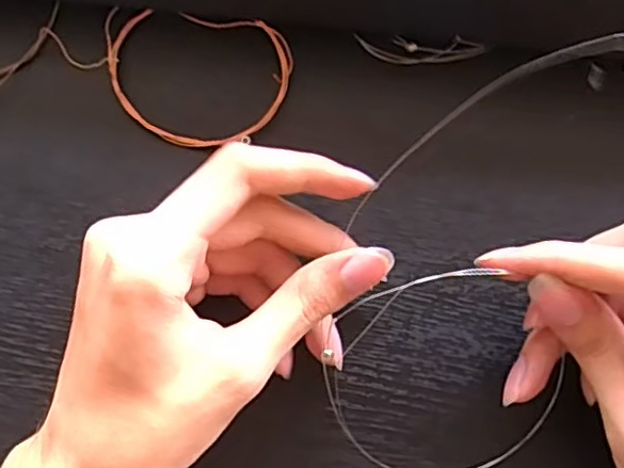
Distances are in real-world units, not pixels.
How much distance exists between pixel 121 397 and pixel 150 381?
11mm

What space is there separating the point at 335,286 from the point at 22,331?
135 millimetres

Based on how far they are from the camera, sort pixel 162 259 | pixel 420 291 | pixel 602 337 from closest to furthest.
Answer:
pixel 162 259, pixel 602 337, pixel 420 291

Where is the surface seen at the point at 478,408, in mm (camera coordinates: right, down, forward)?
(66, 69, 255)

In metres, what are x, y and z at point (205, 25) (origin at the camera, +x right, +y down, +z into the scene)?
(-0.045, -0.088, 0.277)

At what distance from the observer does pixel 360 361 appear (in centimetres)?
25.8

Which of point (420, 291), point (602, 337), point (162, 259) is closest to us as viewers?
point (162, 259)

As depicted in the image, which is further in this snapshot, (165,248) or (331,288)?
(331,288)

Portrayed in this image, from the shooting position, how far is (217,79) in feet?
0.90

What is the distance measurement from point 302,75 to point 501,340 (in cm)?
13.7

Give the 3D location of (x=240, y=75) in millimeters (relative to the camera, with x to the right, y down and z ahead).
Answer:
(-30, -66, 273)

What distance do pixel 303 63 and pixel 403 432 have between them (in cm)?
15.7

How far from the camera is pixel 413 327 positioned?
26.1 cm

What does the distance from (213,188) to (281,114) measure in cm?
8.3

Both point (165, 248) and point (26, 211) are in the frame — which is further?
point (26, 211)

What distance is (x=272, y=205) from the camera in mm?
226

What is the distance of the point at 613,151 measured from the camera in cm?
27.4

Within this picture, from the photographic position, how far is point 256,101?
0.27 metres

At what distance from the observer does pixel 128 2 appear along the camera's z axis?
0.28m

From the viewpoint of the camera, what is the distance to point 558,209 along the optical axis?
0.888 ft

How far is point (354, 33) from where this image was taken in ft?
0.91

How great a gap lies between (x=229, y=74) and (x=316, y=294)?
0.364 feet
